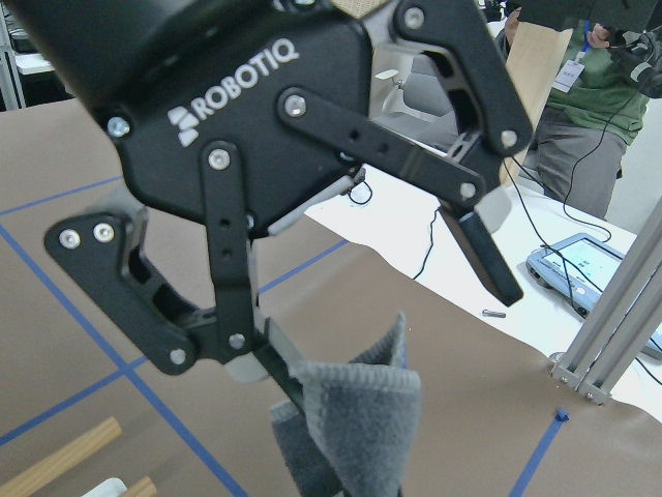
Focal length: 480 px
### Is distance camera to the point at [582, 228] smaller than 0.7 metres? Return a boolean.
False

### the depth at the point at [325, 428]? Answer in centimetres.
12.3 centimetres.

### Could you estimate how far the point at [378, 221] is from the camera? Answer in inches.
41.7 inches.

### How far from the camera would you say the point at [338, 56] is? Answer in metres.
0.126 metres.

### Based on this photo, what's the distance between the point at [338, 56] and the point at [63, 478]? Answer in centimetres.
48.9 centimetres.

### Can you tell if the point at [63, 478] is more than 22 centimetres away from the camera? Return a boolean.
True

